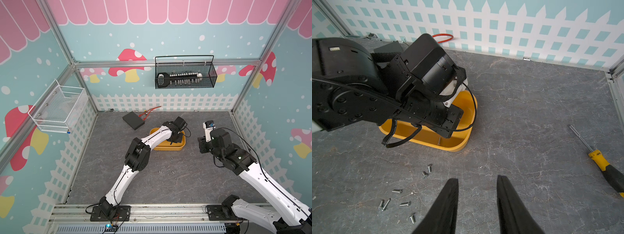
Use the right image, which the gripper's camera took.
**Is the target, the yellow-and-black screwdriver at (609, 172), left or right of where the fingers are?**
right

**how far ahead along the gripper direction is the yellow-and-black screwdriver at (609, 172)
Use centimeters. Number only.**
15.9

